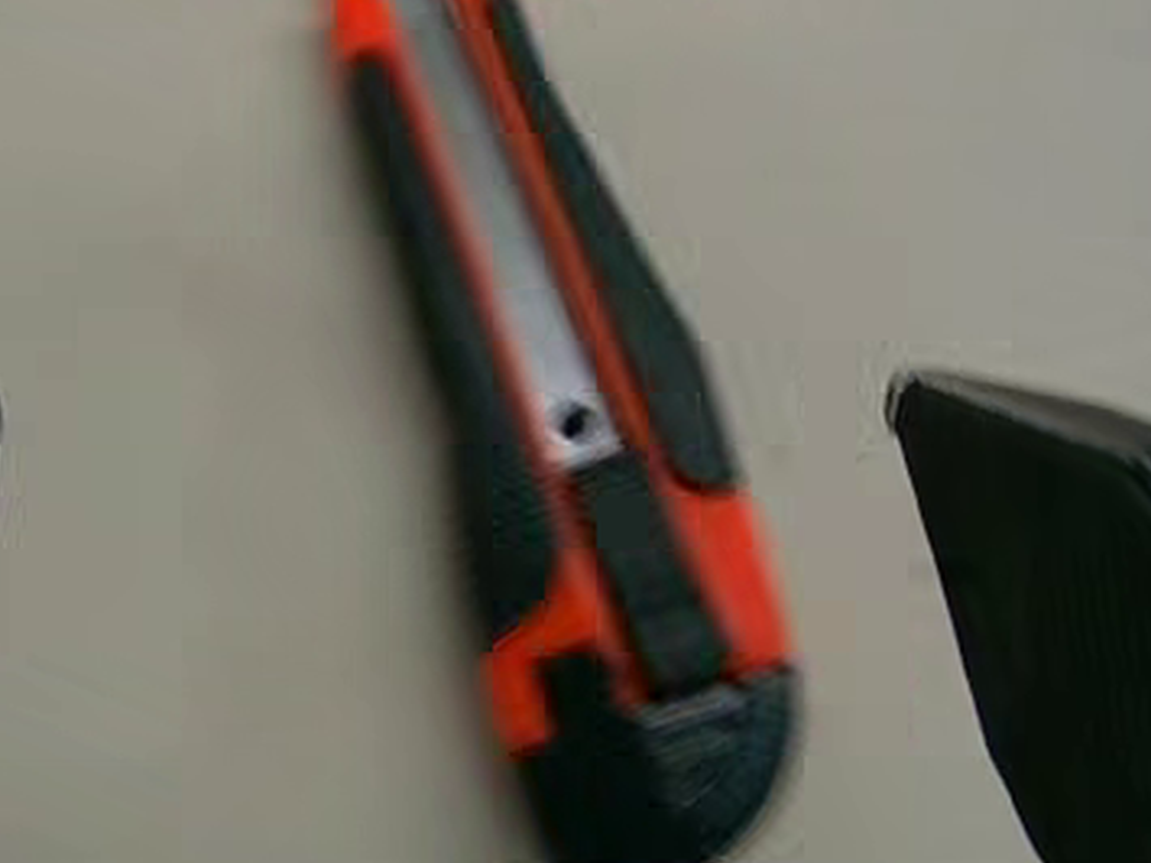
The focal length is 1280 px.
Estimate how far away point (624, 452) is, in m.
0.168
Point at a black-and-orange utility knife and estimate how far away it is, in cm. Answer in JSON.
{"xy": [637, 666], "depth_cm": 15.4}
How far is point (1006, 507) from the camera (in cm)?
8.3
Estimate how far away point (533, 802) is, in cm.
14.9
